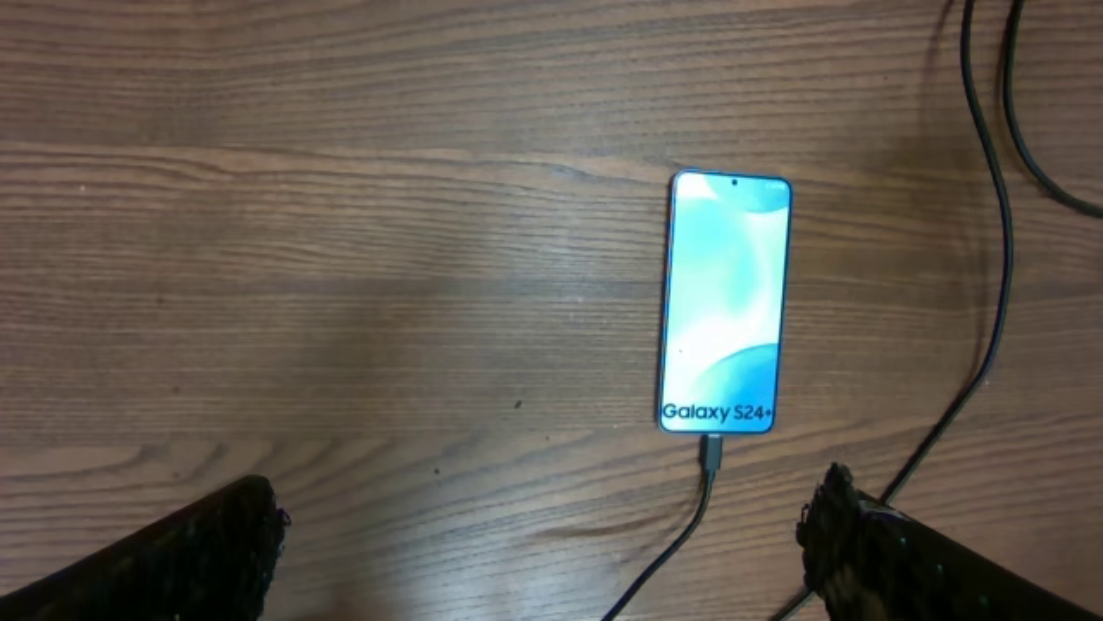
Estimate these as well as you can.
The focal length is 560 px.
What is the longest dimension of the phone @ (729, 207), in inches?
Approx. 6.1 in.
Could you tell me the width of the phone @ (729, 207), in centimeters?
Approx. 7.4 cm.
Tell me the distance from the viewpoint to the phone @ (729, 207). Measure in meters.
Approx. 0.334 m.
